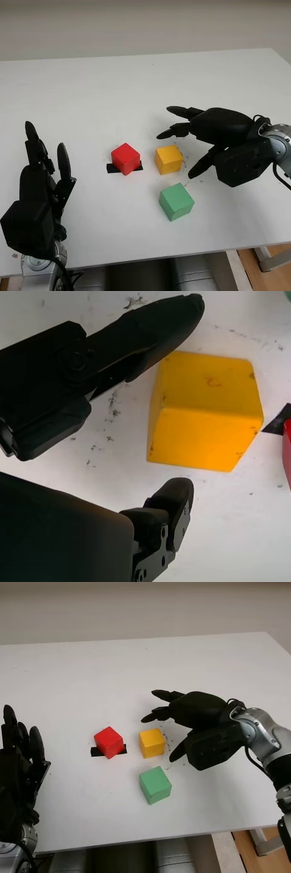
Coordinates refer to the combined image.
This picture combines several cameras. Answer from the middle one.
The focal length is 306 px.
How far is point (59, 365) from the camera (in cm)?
8.6
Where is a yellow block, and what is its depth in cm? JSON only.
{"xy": [205, 410], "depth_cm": 14.2}
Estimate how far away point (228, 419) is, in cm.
14.3
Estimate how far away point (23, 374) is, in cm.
8.2
